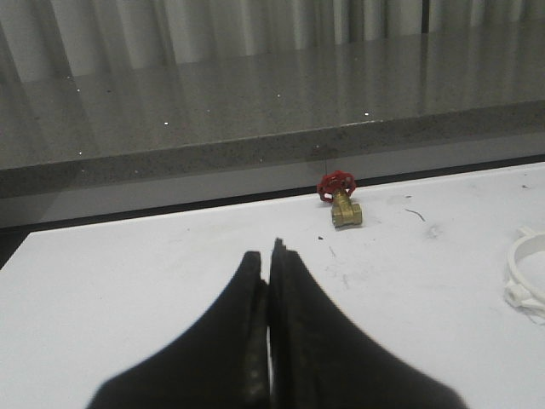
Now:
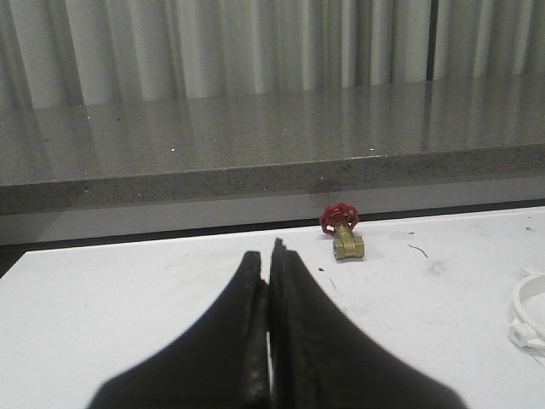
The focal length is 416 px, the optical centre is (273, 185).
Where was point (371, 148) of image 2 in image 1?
[366, 113]
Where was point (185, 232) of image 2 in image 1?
[184, 205]
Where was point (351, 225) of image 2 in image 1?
[348, 191]
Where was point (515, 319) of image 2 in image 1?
[510, 281]
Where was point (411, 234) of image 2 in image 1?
[408, 198]
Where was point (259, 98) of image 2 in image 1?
[251, 60]
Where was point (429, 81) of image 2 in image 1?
[425, 33]
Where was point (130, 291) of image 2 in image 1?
[135, 269]
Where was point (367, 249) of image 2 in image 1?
[365, 215]
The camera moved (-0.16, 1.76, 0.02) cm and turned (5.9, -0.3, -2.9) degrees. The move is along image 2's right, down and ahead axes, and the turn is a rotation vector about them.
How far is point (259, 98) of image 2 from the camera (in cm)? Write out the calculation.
Match in image 1: (251, 60)
Lens distortion: small
Without the rotation = (251, 60) rotated by (-5.9, 0.3, 2.9) degrees = (259, 105)
Shift in y = 105 − 98 = 7 px, too small to triangulate
Estimated depth ≈ 108.1 cm
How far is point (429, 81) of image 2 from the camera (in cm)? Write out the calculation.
Match in image 1: (425, 33)
Lens distortion: small
Without the rotation = (425, 33) rotated by (-5.9, 0.3, 2.9) degrees = (429, 87)
Shift in y = 87 − 81 = 6 px, too small to triangulate
Estimated depth ≈ 115.3 cm
